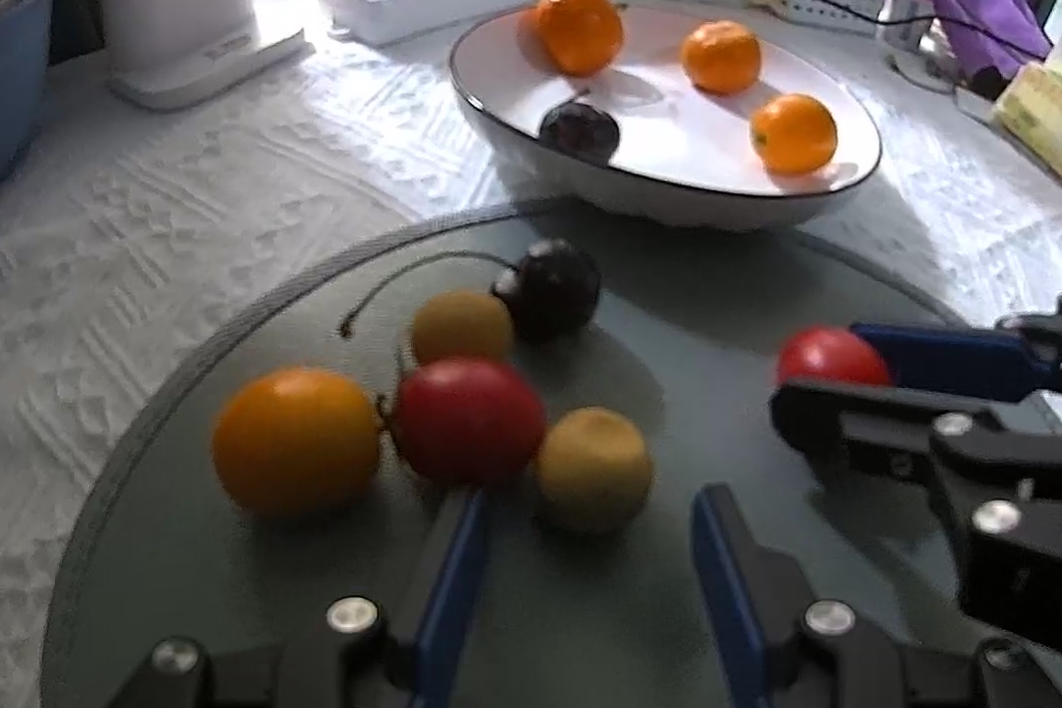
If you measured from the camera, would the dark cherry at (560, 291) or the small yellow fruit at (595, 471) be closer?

small yellow fruit

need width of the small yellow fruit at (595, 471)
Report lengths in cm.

2.4

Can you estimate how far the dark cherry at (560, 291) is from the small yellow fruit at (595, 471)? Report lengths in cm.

4.9

